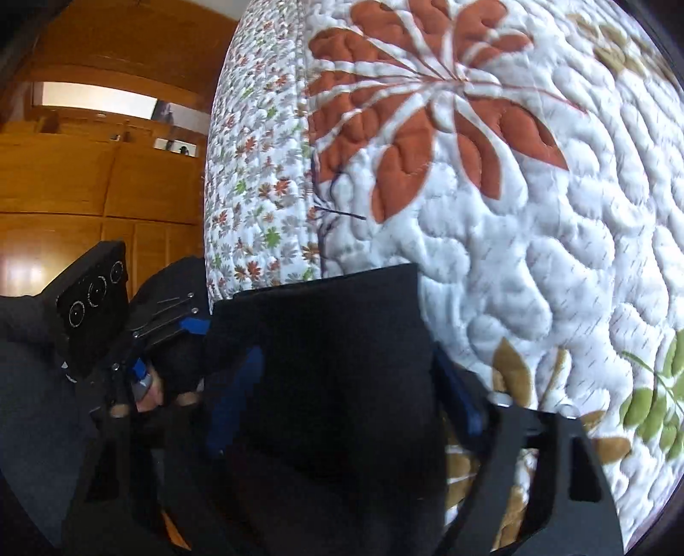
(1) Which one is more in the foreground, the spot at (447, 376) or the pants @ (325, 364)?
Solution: The spot at (447, 376).
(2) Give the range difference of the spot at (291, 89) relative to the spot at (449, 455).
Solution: 5.4 centimetres.
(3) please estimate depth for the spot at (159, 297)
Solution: 23.5 centimetres.
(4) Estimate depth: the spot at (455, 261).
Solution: 9.8 centimetres.
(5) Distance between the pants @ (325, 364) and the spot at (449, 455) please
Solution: 7.8 centimetres.
